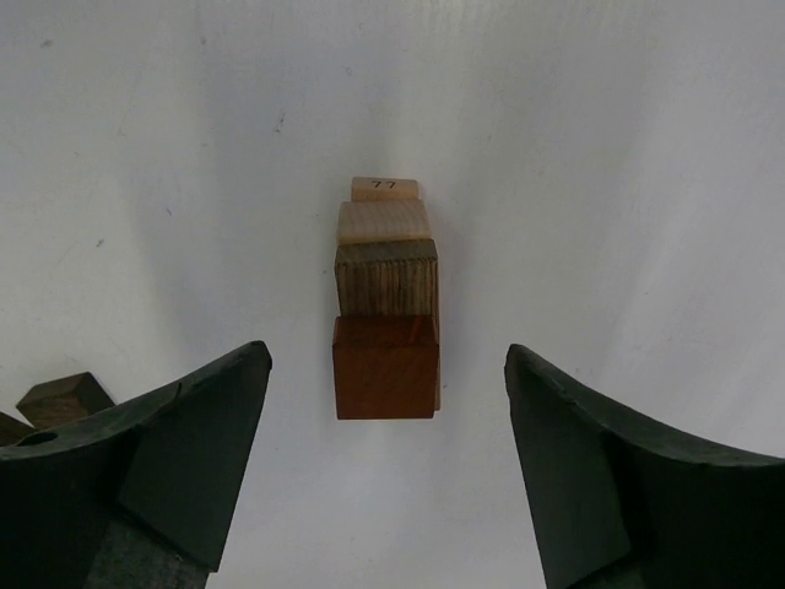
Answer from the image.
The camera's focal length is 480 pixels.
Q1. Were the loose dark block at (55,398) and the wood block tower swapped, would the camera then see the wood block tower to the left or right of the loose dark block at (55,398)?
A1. Left

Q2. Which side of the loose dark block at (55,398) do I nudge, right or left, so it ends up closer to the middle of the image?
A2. Left

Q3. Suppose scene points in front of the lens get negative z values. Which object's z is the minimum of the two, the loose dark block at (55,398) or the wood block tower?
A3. The loose dark block

